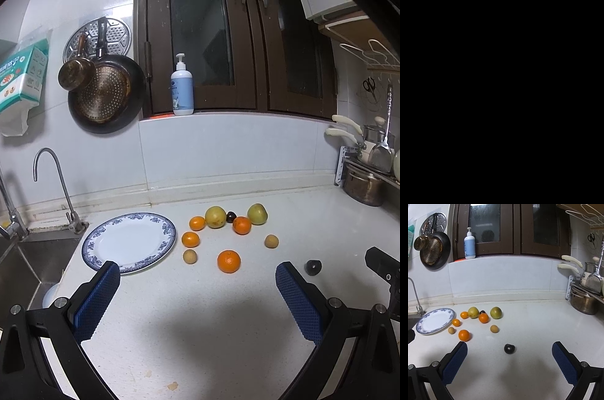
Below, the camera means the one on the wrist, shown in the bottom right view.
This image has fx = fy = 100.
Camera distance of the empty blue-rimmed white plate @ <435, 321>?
40.6 cm
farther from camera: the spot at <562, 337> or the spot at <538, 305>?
the spot at <538, 305>
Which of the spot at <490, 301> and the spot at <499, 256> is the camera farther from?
the spot at <490, 301>
